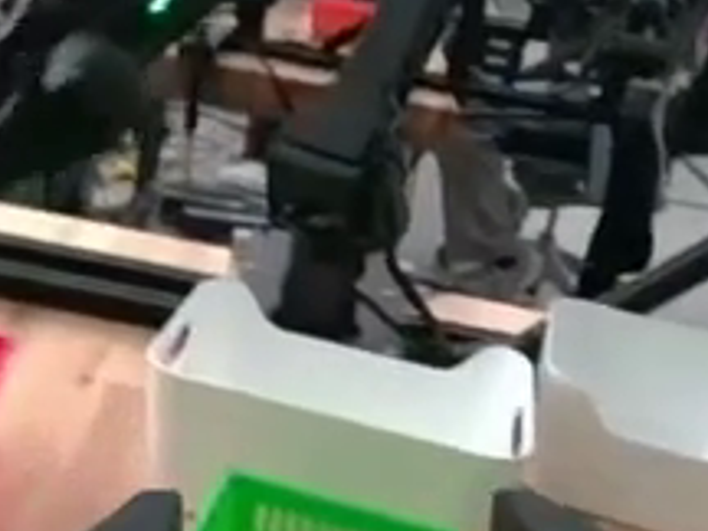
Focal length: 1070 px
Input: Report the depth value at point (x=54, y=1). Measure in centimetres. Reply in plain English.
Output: From where the picture was taken, point (x=54, y=1) is about 46.9 centimetres away.
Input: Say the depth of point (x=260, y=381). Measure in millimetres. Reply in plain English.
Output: In this image, the depth of point (x=260, y=381) is roughly 655 millimetres.
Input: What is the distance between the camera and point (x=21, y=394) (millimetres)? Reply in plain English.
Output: In camera coordinates, point (x=21, y=394) has a depth of 638 millimetres.
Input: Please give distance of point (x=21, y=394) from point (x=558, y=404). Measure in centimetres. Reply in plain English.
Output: The estimated distance from point (x=558, y=404) to point (x=21, y=394) is 32.4 centimetres.
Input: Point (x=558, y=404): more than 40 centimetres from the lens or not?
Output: yes
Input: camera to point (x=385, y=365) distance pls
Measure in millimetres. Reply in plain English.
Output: Relative to the camera, point (x=385, y=365) sits at a depth of 649 millimetres.
